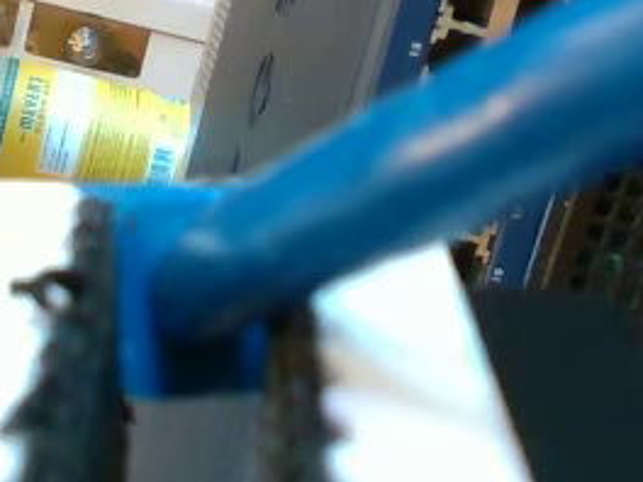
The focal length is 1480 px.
1. Find a yellow-labelled bottle. Give the pixel, then the depth in centimetres.
[20, 113], 78 centimetres
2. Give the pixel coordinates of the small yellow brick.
I don't see the small yellow brick anywhere in the frame.
3. Please identify which of point [10, 166] and point [459, 27] is nearest the camera. Answer in a sentence.
Out of point [10, 166] and point [459, 27], closest to the camera is point [459, 27].
4. Point [227, 88] is how far from the camera? No need to be exact. Answer in a sentence.
Measured from the camera, point [227, 88] is 48 centimetres away.
